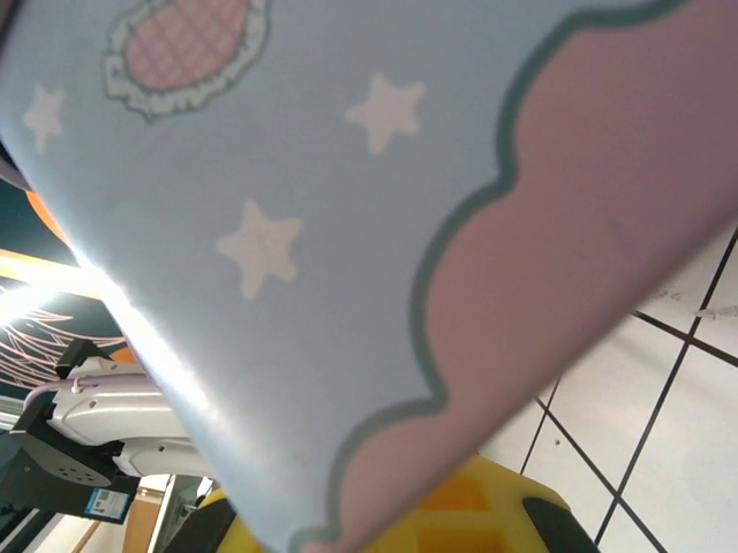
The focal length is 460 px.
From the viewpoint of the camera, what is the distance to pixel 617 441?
27.4cm

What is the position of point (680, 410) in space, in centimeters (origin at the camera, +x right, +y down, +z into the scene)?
(16.3, 6.7, 23.5)

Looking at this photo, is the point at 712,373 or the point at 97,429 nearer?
the point at 712,373

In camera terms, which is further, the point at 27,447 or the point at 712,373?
the point at 27,447

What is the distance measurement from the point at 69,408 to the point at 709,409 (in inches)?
17.87

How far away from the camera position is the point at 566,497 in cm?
30.7

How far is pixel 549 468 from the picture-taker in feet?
1.10

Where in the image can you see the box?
(346, 207)

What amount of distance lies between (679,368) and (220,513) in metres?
0.26

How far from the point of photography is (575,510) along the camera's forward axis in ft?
0.97

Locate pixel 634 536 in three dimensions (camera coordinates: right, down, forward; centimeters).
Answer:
(14.4, 13.8, 24.3)

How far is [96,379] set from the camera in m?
0.39

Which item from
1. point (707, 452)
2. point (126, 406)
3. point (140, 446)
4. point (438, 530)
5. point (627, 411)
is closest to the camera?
point (438, 530)

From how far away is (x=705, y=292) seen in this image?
9.42 inches

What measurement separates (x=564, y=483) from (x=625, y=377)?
90 millimetres

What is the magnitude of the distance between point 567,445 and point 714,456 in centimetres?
11.8

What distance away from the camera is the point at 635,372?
274mm

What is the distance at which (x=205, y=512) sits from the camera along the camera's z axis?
61mm
